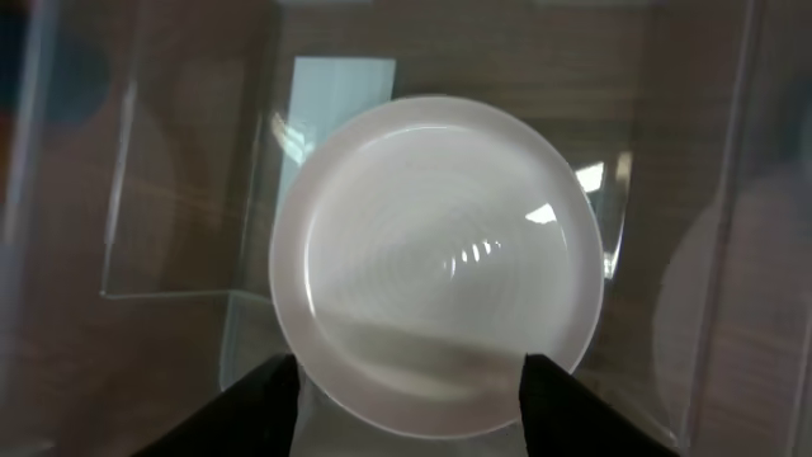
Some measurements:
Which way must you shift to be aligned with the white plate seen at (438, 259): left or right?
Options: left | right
right
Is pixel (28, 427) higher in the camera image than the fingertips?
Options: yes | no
no
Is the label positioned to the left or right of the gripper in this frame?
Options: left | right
left
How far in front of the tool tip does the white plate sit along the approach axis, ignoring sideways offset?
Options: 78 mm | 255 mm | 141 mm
141 mm
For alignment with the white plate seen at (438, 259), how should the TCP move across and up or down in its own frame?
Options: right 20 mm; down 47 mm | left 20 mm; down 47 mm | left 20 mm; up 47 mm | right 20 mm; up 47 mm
right 20 mm; down 47 mm
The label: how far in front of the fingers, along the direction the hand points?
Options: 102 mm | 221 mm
221 mm
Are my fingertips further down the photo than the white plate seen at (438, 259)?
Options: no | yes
yes
